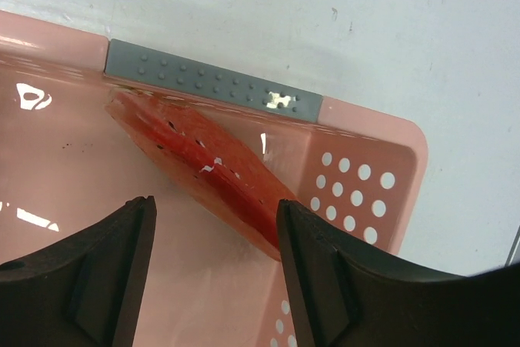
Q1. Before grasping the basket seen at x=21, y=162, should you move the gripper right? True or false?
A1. false

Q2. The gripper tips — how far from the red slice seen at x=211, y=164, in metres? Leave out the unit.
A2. 0.017

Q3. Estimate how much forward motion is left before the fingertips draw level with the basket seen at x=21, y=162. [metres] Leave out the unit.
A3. 0.028

